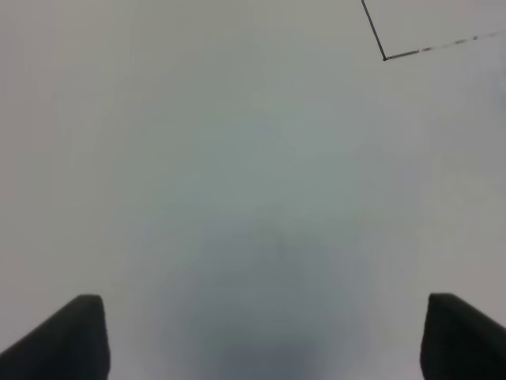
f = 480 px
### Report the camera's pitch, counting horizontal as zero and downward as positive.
~70°

